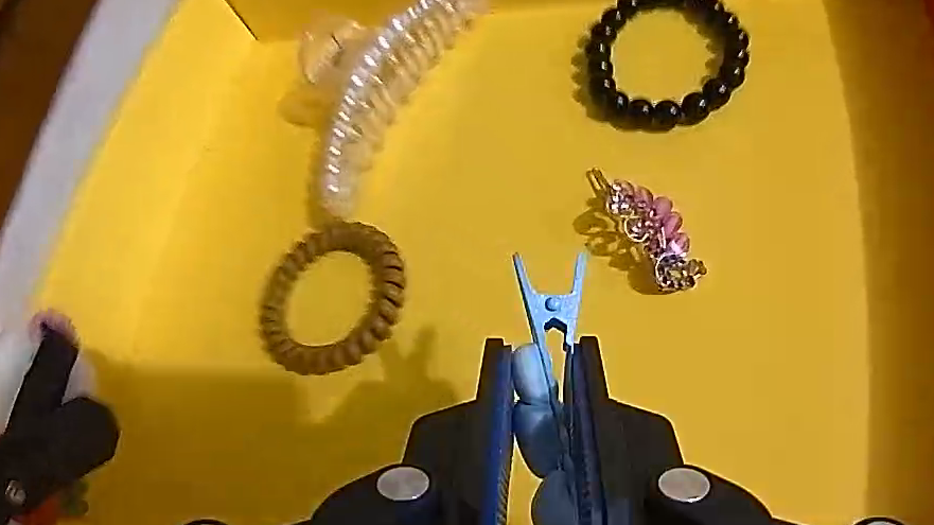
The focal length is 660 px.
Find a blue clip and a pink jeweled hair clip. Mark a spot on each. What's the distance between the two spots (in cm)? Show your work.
Blue clip: pixel (550, 311), depth ≈ 12.3 cm
Pink jeweled hair clip: pixel (645, 215), depth ≈ 19.3 cm
Gap across the image ≈ 3.3 cm
Depth gap = 19.3 - 12.3 = 7.0 cm
Straight-line distance = sqrt(gap across the image^2 + depth gap^2) = sqrt(3.3^2 + 7.0^2) = 7.7 cm
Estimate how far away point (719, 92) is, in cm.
21.2
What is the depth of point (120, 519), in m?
0.194
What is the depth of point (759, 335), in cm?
17.5
